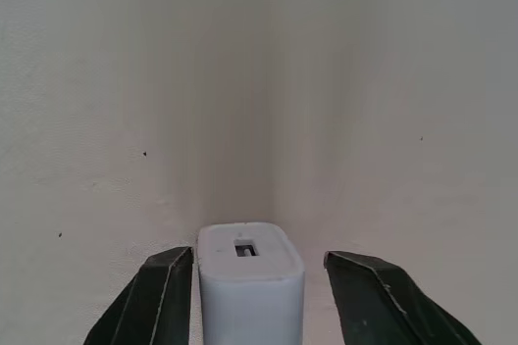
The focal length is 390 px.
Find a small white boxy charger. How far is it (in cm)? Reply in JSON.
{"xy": [250, 266], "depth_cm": 9.0}
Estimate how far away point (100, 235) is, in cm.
11.6
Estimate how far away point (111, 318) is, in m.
0.069
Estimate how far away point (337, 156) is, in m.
0.117
